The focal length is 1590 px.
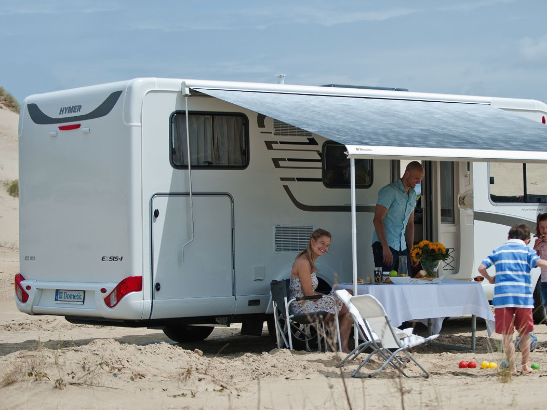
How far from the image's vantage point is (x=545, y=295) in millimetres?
15190

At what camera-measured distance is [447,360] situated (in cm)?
1432

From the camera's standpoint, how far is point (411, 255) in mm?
15720

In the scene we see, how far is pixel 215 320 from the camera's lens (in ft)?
50.0

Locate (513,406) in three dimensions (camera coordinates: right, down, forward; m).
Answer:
(1.54, 1.29, 10.23)

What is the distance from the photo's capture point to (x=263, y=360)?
13.9m

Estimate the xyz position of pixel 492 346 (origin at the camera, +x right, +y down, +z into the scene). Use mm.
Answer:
(2210, 1427, 16087)

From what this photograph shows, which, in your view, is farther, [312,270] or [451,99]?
[451,99]

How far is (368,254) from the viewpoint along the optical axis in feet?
54.5

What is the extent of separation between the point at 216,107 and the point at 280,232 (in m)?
1.45

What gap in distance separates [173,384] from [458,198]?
633 centimetres

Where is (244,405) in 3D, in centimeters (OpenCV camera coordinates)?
(-20, 139, 1109)

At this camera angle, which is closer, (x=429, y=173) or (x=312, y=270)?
(x=312, y=270)

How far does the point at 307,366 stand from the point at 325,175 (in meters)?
3.22

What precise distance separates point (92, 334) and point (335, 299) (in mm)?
5974

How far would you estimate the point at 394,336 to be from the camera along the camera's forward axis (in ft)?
41.0

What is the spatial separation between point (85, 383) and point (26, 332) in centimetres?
817

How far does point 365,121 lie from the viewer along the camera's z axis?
14.9m

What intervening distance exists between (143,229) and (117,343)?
106 cm

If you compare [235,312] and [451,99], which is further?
[451,99]

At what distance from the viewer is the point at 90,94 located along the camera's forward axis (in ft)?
49.4
